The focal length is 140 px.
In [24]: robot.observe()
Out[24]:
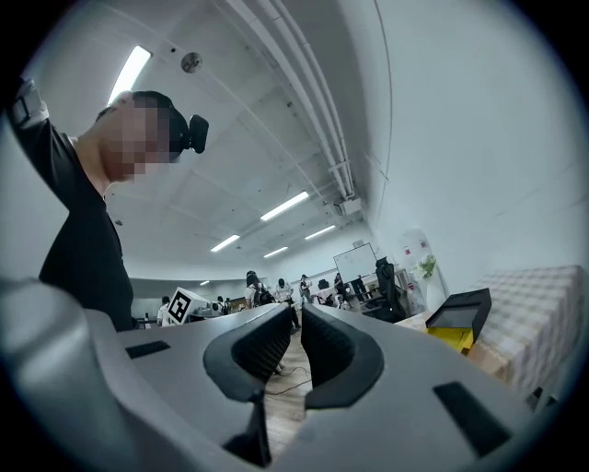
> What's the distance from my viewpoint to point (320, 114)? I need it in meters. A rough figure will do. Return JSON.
{"result_m": 1.3}
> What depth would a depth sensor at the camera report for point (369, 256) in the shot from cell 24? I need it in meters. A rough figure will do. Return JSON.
{"result_m": 3.8}
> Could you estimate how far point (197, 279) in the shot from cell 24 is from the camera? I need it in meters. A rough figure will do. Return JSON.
{"result_m": 4.2}
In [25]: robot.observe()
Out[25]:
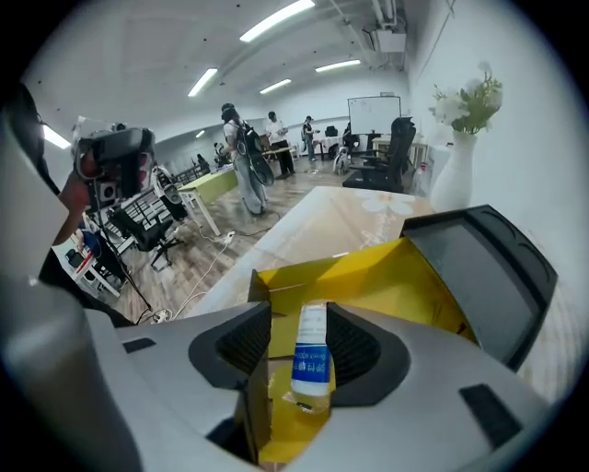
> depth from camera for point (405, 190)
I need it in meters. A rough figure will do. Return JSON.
{"result_m": 1.9}
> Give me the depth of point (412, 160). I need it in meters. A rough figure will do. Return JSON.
{"result_m": 2.6}
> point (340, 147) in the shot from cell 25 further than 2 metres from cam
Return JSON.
{"result": true}
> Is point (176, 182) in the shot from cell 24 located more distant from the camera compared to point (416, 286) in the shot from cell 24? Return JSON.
{"result": true}
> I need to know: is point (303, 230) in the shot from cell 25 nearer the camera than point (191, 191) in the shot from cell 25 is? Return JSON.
{"result": true}
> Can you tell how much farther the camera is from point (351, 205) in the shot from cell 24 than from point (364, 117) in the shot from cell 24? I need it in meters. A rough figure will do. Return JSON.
{"result_m": 2.4}
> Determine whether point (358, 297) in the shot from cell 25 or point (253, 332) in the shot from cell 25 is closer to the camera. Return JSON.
{"result": "point (253, 332) in the shot from cell 25"}
